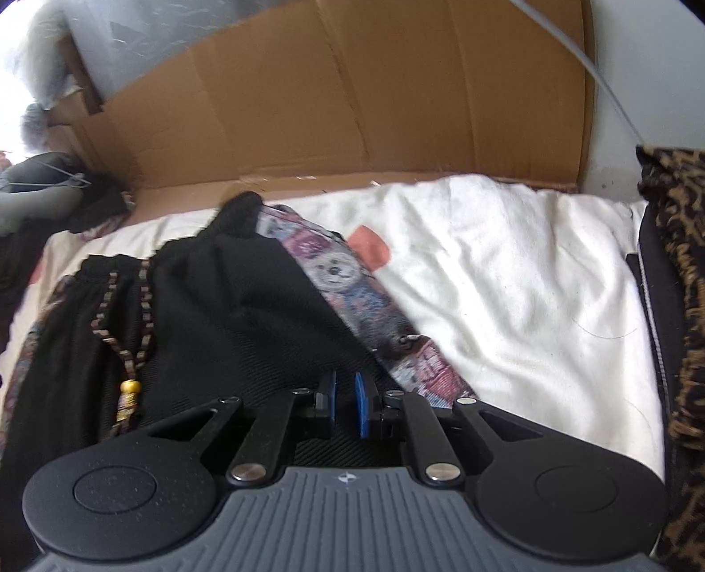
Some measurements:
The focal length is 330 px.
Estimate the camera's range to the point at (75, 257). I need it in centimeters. approx. 41.1cm
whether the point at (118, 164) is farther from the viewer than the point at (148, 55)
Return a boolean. true
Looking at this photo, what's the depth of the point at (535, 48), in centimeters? approx. 18.2cm
